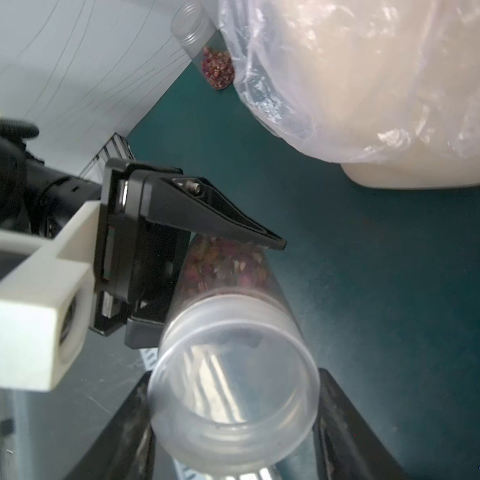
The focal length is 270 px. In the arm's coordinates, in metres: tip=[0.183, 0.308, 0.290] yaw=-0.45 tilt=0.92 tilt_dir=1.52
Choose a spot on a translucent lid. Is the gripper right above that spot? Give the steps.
Translucent lid: pixel (233, 389)
Where the gripper would land: (233, 387)
Error right in the image ~ 0.004 m
Error up in the image ~ 0.001 m
Image right, in the arm's axes = (cos(yaw), sin(yaw)) = (cos(-0.45), sin(-0.45)) = (0.900, -0.435)
Image up, in the arm's axes = (-sin(yaw), cos(yaw)) = (0.435, 0.900)
Move = error right * image right + error up * image up = 0.004 * (0.900, -0.435) + 0.001 * (0.435, 0.900) = (0.004, -0.001) m
Goal = tip + move = (0.183, 0.308) + (0.004, -0.001) = (0.187, 0.307) m
Length of the move = sqrt(0.004**2 + (-0.001)**2) = 0.004 m
Lined up (within 0.02 m)? 0.004 < 0.02, so yes
